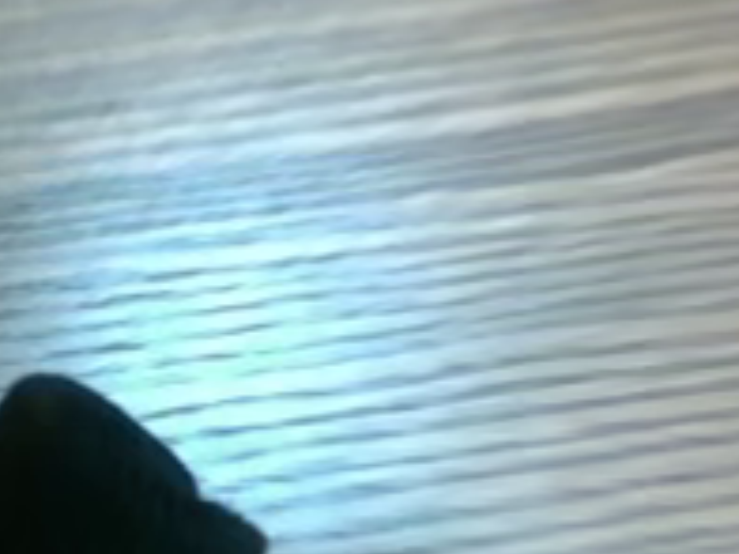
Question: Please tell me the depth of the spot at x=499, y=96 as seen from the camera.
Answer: Looking through the camera, the spot at x=499, y=96 is about 8.6 in away.

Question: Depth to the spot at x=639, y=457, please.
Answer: The camera is separated from the spot at x=639, y=457 by 8.5 in.

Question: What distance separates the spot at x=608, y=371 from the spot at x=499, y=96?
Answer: The distance separating the spot at x=608, y=371 and the spot at x=499, y=96 is roughly 1.9 in.

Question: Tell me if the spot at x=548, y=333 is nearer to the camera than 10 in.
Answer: yes

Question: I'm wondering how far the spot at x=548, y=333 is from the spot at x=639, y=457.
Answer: Straight-line distance, the spot at x=639, y=457 to the spot at x=548, y=333: 1.0 in.

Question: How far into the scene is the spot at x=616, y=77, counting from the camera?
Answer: The z-distance from the camera to the spot at x=616, y=77 is 8.8 in.

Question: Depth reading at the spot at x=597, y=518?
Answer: From where the picture was taken, the spot at x=597, y=518 is about 8.3 in away.

